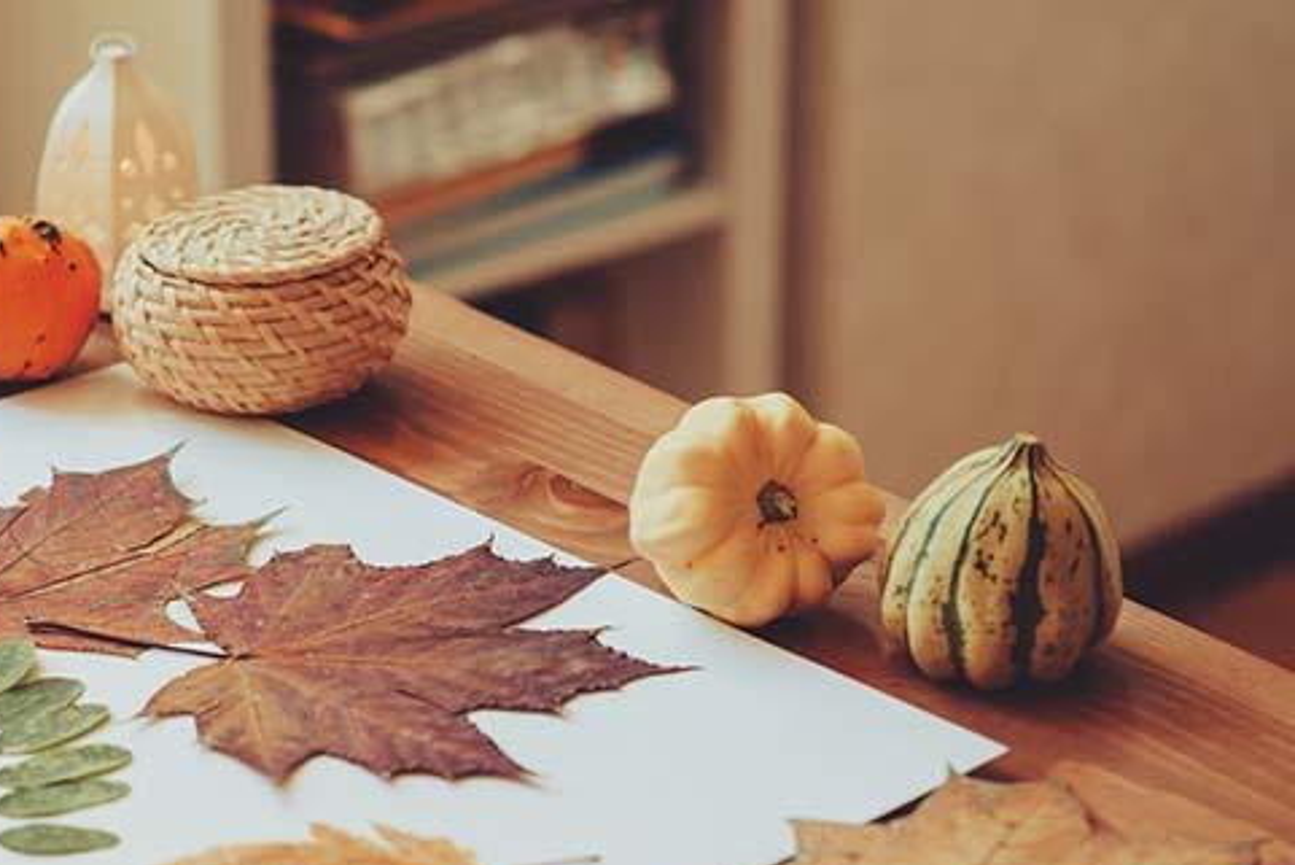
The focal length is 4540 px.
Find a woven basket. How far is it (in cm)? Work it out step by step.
Location: (259, 300)
Opposite edges: (111, 316), (405, 284)
Span in the image = √((405 - 111)² + (316 - 284)²) = 296 px
Actual span ≈ 10.9 cm
Depth = focal length · actual span / span in the image = 4540 · 10.9 / 296 = 167.2 cm
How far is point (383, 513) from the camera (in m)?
1.623
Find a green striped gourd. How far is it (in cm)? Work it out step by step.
Location: (1002, 569)
Opposite edges: (924, 672), (1072, 475)
Span in the image = √((1072 - 924)² + (672 - 475)²) = 246 px
Actual span ≈ 8.1 cm
Depth = focal length · actual span / span in the image = 4540 · 8.1 / 246 = 149.5 cm
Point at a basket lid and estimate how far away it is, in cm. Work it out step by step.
Location: (262, 235)
Opposite edges: (138, 246), (383, 225)
Span in the image = √((383 - 138)² + (246 - 225)²) = 246 px
Actual span ≈ 9.1 cm
Depth = focal length · actual span / span in the image = 4540 · 9.1 / 246 = 167.9 cm
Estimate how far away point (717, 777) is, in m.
1.465
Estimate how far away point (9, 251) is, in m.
1.692
